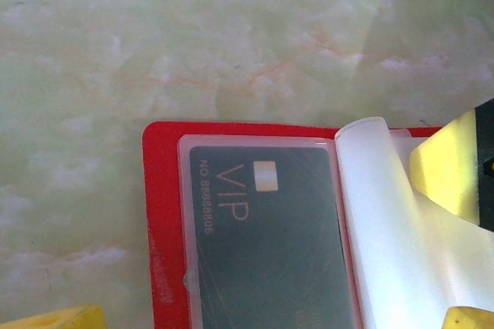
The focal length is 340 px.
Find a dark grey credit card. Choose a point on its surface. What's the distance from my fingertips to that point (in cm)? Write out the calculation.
Where the fingertips would meet: at (272, 302), depth ≈ 9.5 cm
Dark grey credit card: at (279, 326), depth ≈ 11.3 cm
Ahead = object depth - fingertip depth = 11.3 - 9.5 = 1.8 cm
Right of the fingertips ≈ 0.2 cm
Down from the fingertips ≈ 1.4 cm
Total distance = √(ahead² + right² + down²) = √(1.8² + 0.2² + 1.4²) = 2.3 cm
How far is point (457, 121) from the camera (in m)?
0.105
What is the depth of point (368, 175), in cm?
12.8
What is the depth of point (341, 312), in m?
0.121
